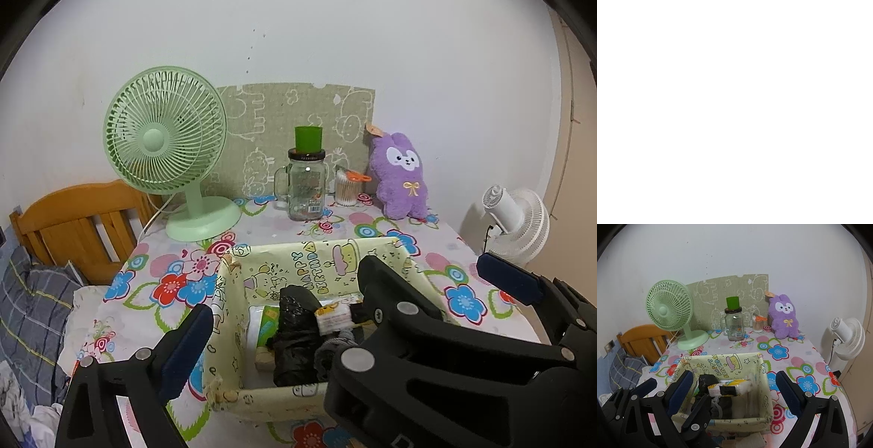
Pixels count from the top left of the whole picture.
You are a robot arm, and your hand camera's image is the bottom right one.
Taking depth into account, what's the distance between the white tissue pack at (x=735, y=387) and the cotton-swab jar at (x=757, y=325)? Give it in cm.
Approx. 37.7 cm
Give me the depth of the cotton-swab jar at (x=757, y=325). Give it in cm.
Approx. 48.9 cm
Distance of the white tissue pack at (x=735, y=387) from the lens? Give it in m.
Approx. 0.159 m
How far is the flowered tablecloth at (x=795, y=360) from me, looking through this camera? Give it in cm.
Approx. 31.6 cm
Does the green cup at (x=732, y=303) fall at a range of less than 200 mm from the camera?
No
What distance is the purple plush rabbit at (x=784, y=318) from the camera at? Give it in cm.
Approx. 41.2 cm
